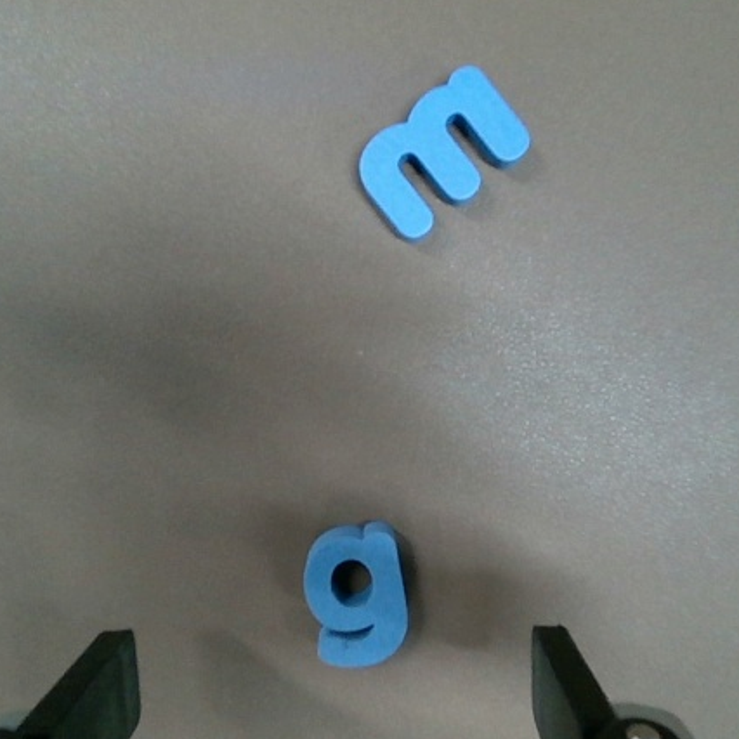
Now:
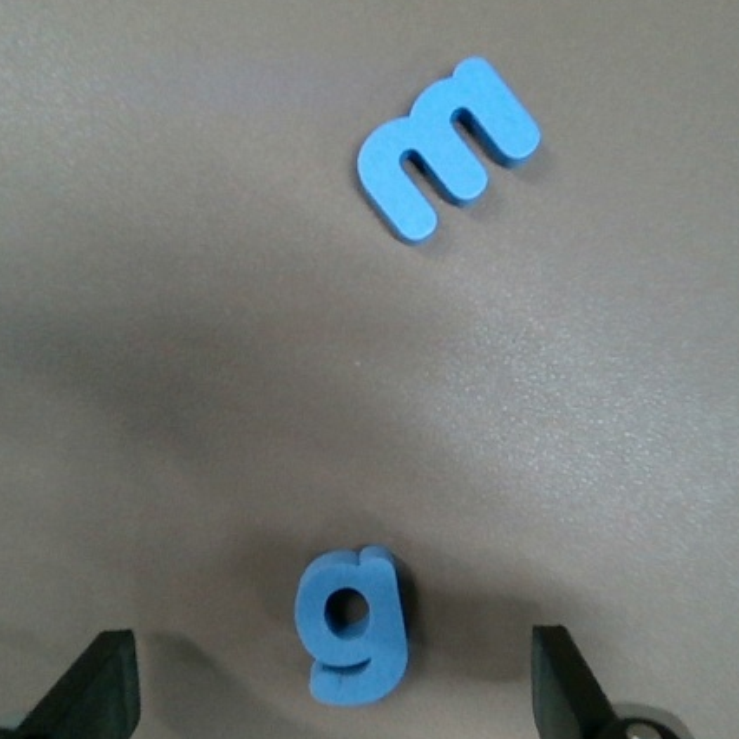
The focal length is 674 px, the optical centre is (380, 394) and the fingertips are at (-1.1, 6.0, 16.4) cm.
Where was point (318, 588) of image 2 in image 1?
[325, 560]
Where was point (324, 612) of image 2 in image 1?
[330, 582]
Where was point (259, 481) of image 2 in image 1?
[270, 461]
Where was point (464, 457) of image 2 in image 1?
[459, 439]
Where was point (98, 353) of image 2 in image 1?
[120, 343]
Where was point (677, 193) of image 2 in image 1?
[660, 191]
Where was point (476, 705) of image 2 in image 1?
[471, 667]
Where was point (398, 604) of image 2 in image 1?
[399, 576]
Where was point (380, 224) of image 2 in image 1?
[381, 223]
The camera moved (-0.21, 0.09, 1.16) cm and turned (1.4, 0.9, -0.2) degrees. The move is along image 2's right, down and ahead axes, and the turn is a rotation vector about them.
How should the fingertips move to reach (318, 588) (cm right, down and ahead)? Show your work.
Same point in image 1: (325, 560)
Lens distortion: small
Corrected for the turn = (325, 560) rotated by (-1.4, -0.9, 0.2) degrees = (313, 578)
Disparity in y = 578 - 588 = -10 px
Pixels from centre = 578 - 394 = 184 px
Depth = (focal length * move down - pixels from centre * move ahead) / disparity = (674 * 0.09 - 184 * 1.16) / (-10) = (60.66 - 213.44) / (-10) = -152.78 / (-10) = 15.3 cm
Right of the camera = (x - centre x) * depth / focal length = (318 - 380) * 15.3 / 674 = -1.4 cm
Down from the camera = (y - centre y) * depth / focal length = (588 - 394) * 15.3 / 674 = 4.4 cm
Offset = (right, down, depth) - fingertips = (-1.4, 4.4, 15.3) - (-1.1, 6.0, 16.4) = (-0.3, -1.6, -1.1) cm
Would closing now pinch that exact spot? maybe
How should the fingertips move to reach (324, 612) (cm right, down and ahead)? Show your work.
Same point in image 1: (330, 582)
Lens distortion: small
Corrected for the turn = (330, 582) rotated by (-1.4, -0.9, 0.2) degrees = (318, 600)
Disparity in y = 600 - 612 = -12 px
Pixels from centre = 600 - 394 = 206 px
Depth = (focal length * move down - pixels from centre * move ahead) / disparity = (674 * 0.09 - 206 * 1.16) / (-12) = (60.66 - 238.96) / (-12) = -178.3 / (-12) = 14.9 cm
Right of the camera = (x - centre x) * depth / focal length = (324 - 380) * 14.9 / 674 = -1.2 cm
Down from the camera = (y - centre y) * depth / focal length = (612 - 394) * 14.9 / 674 = 4.8 cm
Offset = (right, down, depth) - fingertips = (-1.2, 4.8, 14.9) - (-1.1, 6.0, 16.4) = (-0.1, -1.2, -1.5) cm
Would closing now pinch that exact spot? maybe
